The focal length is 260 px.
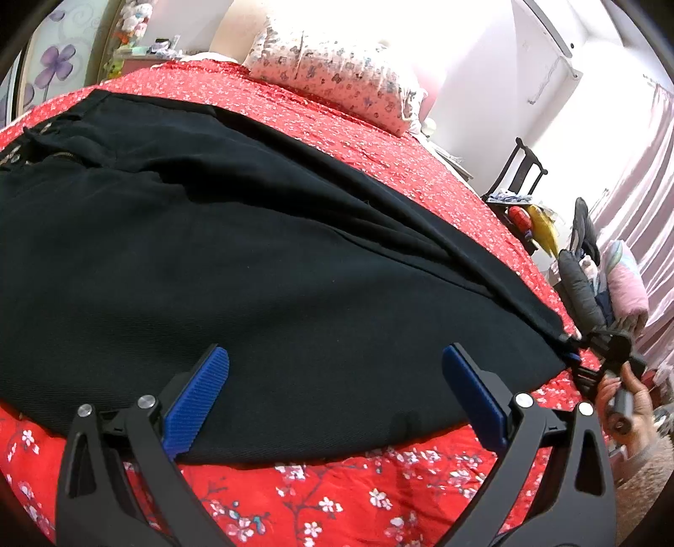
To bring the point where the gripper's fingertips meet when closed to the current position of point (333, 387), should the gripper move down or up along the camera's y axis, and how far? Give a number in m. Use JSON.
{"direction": "down", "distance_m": 0.021}

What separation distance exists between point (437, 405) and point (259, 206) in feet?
0.664

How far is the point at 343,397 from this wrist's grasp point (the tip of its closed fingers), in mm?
29

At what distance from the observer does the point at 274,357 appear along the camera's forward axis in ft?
0.385

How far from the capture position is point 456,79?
1.396m

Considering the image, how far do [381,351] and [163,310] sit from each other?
12.4 centimetres

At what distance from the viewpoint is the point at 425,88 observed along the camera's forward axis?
1.379 metres

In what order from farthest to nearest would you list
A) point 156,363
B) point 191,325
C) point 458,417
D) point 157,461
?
point 458,417 → point 191,325 → point 156,363 → point 157,461

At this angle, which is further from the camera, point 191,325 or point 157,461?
point 191,325

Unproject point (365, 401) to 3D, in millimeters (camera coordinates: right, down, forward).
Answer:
(14, 64, 119)

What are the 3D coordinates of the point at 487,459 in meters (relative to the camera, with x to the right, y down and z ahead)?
(0.095, 0.117, 0.111)

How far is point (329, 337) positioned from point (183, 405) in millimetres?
91

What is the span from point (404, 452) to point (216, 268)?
145 mm

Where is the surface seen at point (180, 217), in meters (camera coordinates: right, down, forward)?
(-0.110, -0.041, 0.156)

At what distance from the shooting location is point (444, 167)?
3.570 ft

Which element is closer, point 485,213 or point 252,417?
point 252,417

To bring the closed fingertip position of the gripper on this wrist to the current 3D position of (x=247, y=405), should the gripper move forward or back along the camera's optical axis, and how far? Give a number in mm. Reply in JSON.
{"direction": "back", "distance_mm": 38}

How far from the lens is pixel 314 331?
0.141 metres

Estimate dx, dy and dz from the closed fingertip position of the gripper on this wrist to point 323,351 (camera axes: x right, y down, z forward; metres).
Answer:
(-0.007, 0.006, 0.002)

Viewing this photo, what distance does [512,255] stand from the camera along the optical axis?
593 millimetres

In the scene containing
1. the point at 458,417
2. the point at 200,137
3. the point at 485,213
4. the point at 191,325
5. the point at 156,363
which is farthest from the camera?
the point at 485,213

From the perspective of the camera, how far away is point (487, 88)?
143.5cm

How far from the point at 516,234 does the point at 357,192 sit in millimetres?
1623

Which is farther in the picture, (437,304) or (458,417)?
(437,304)

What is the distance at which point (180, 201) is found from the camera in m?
0.166

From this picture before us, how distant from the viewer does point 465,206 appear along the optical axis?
2.209 ft

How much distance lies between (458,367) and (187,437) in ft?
0.338
